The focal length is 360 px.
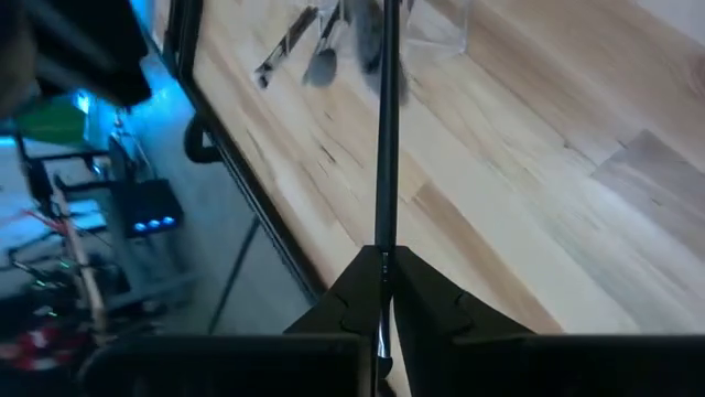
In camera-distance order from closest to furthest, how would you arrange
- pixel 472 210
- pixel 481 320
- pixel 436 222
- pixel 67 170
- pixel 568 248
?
pixel 481 320 < pixel 568 248 < pixel 472 210 < pixel 436 222 < pixel 67 170

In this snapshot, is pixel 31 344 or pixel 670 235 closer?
pixel 670 235

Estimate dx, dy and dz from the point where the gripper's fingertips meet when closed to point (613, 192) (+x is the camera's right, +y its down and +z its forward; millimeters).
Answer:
(153, -25, 114)

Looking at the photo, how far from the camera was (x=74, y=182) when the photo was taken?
357.6 cm

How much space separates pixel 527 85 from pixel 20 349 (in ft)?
13.241

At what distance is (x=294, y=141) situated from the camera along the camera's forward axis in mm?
455

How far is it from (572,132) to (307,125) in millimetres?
285

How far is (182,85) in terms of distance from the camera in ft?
2.073

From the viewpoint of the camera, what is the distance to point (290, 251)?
1.631 ft

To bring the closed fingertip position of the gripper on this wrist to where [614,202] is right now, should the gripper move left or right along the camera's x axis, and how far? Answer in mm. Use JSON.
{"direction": "right", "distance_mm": 154}

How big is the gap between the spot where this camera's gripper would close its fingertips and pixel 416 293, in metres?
0.034

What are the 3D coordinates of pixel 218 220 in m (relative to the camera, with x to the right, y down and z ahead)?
(-1.085, 0.143, 2.837)

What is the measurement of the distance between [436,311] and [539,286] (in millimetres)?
242

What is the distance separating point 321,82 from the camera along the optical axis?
9.56 inches

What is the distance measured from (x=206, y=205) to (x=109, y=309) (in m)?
1.377

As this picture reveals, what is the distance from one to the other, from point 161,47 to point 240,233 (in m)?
2.047

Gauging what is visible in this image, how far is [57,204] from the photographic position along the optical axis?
3.320 meters

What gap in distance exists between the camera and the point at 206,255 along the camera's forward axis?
3.193 metres

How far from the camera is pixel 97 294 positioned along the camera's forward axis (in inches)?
124.82

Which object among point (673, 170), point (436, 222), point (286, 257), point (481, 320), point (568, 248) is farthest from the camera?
point (286, 257)

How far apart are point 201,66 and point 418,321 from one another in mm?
647

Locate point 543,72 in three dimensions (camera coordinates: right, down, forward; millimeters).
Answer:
(127, -87, 238)

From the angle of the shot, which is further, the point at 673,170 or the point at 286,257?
the point at 286,257

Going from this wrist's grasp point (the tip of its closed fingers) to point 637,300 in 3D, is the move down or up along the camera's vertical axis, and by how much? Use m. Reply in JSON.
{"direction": "down", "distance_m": 0.044}

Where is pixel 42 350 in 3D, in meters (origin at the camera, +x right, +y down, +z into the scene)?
(-2.565, 1.214, 2.899)

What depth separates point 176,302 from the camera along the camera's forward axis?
3556 millimetres
